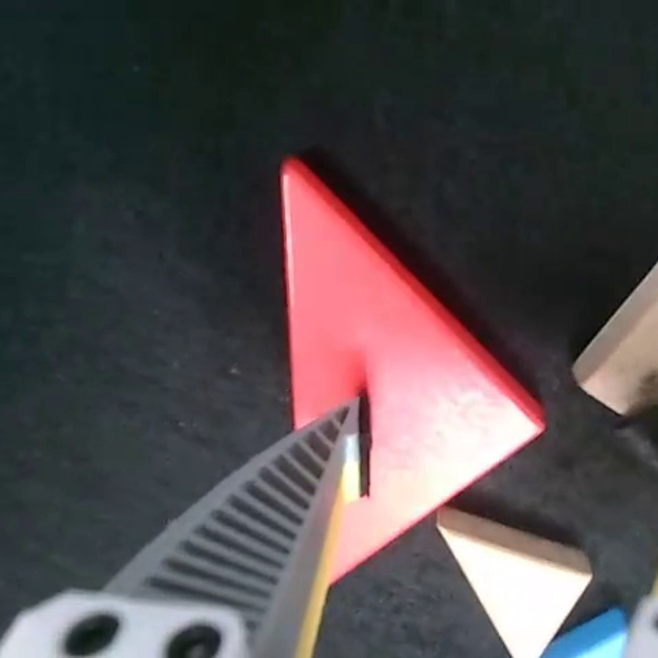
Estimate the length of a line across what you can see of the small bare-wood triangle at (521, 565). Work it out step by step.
Real span: about 2.0 cm
Edges: (475, 592), (558, 544)
Apparent span = sqrt((558 - 475)^2 + (592 - 544)^2) = 96 px
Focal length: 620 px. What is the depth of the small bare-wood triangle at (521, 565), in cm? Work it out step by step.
Depth = focal length * real span / apparent span = 620 * 2.0 / 96 = 12.9 cm
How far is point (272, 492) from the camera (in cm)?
9.7
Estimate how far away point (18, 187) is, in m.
0.113
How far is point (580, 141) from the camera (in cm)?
10.4
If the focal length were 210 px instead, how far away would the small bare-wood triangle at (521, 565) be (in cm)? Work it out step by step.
Depth = focal length * real span / apparent span = 210 * 2.0 / 96 = 4.4 cm
